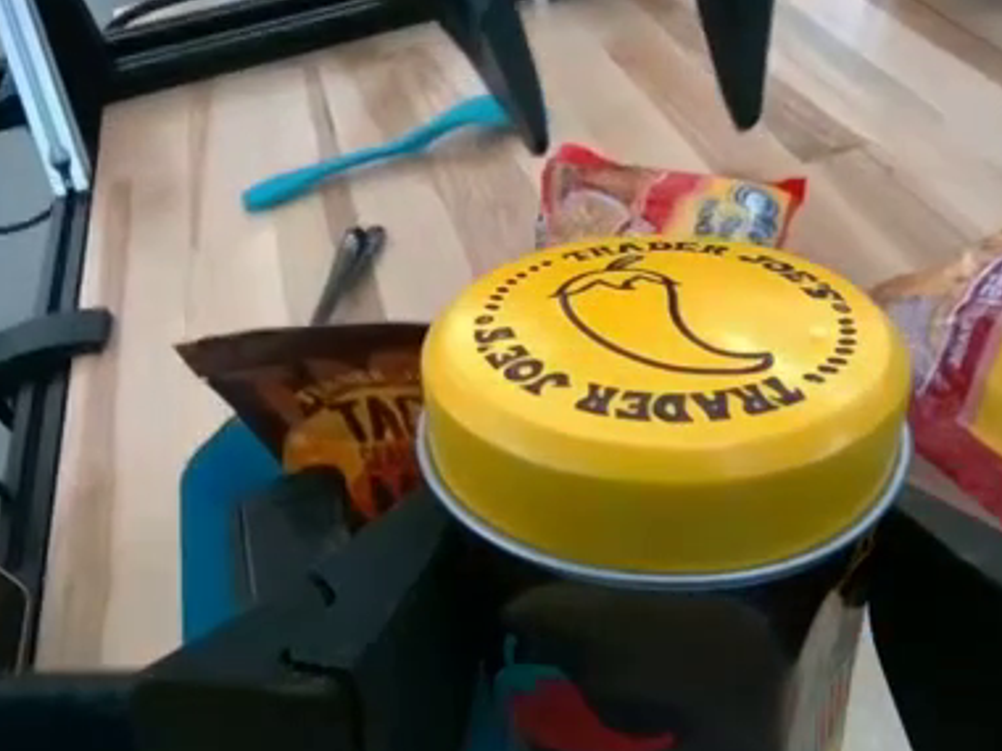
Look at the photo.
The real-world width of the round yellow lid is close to 44 mm.
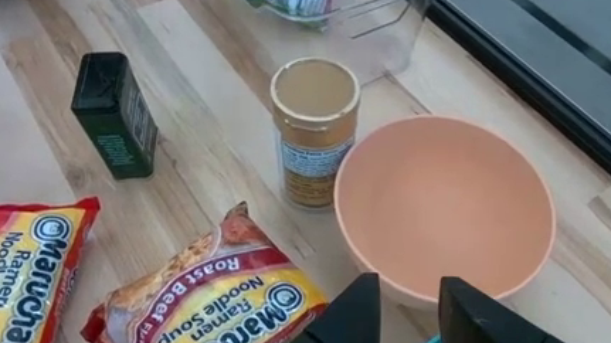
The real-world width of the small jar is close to 50 mm.
